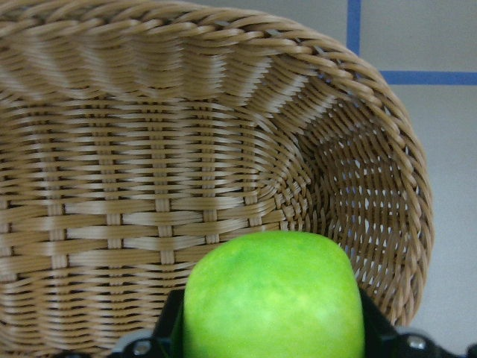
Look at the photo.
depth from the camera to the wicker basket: 22.4 cm
